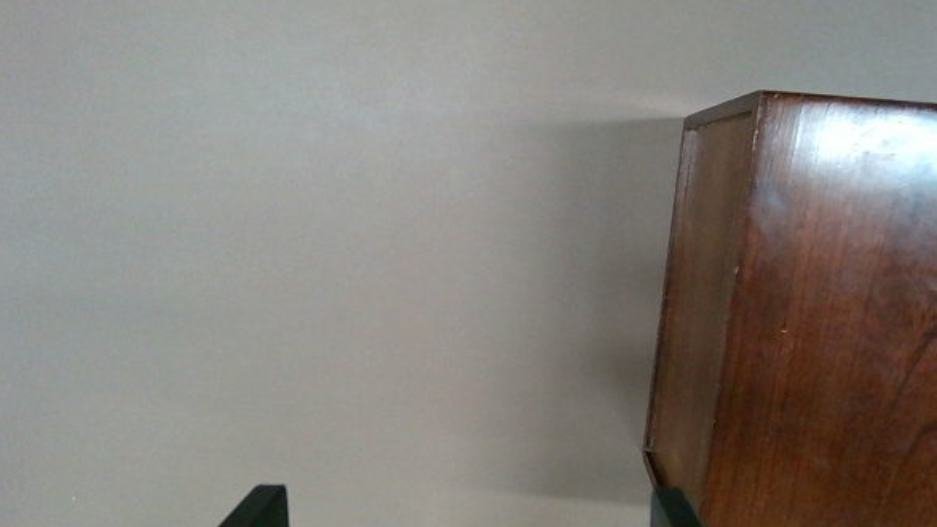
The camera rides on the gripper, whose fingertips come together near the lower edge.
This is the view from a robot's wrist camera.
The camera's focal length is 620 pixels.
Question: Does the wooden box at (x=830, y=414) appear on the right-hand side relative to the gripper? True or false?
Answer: True.

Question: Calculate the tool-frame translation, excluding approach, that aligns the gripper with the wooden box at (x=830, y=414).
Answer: Right 0.228 m, down 0.046 m.

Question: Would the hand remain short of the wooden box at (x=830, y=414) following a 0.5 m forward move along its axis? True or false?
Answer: False.

